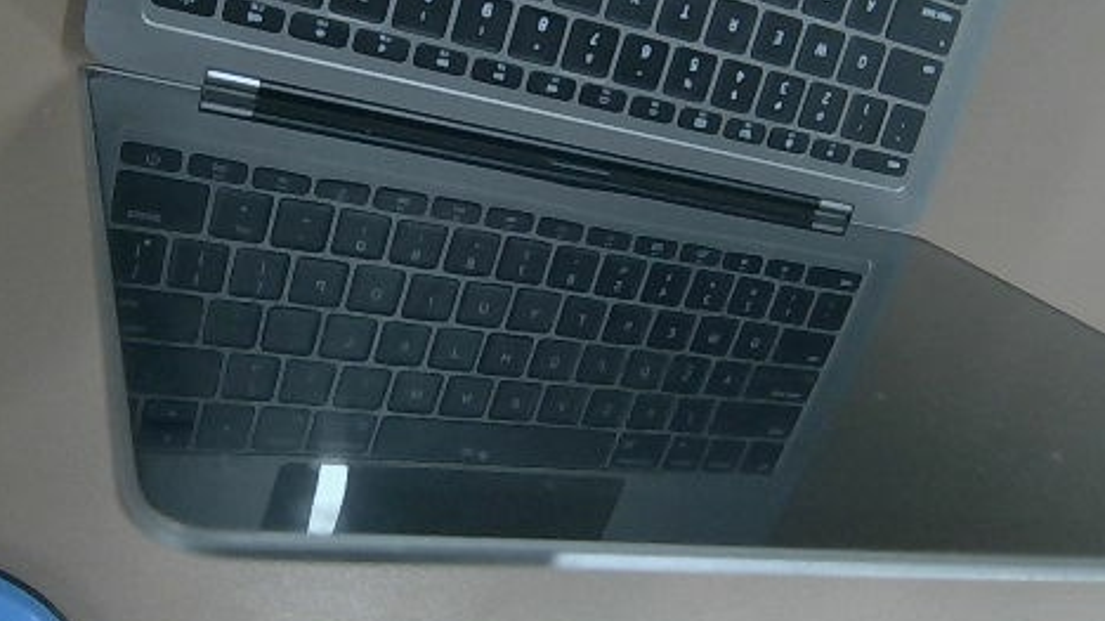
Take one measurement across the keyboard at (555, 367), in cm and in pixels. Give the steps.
Actual span ~ 12.4 cm
Endpoints: (116, 291), (802, 410)
Apparent span = sqrt((802 - 116)**2 + (410 - 291)**2) = 696 px
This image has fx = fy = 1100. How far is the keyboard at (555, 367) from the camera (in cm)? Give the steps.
Distance from the camera = focal length * actual span / apparent span = 1100 * 12.4 / 696 = 19.6 cm
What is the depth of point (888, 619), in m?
0.494
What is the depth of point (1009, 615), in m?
0.525
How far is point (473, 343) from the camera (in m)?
0.188
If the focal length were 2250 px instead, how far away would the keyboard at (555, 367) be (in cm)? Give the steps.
Distance from the camera = focal length * actual span / apparent span = 2250 * 12.4 / 696 = 40.1 cm
